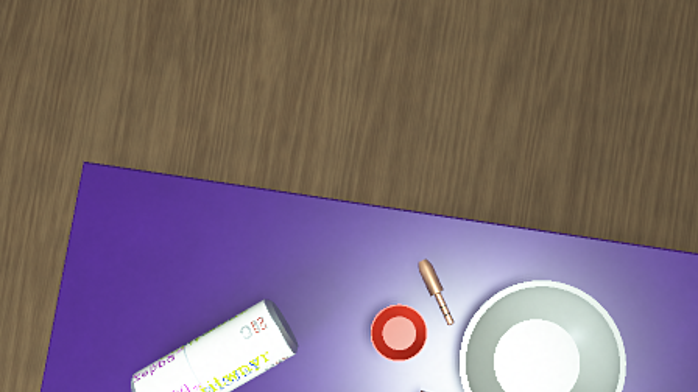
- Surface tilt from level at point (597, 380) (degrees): 46°
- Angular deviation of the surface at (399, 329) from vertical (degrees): 90°
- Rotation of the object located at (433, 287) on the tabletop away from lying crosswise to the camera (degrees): 66°
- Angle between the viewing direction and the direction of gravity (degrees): 10°
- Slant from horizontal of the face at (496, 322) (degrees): 45°
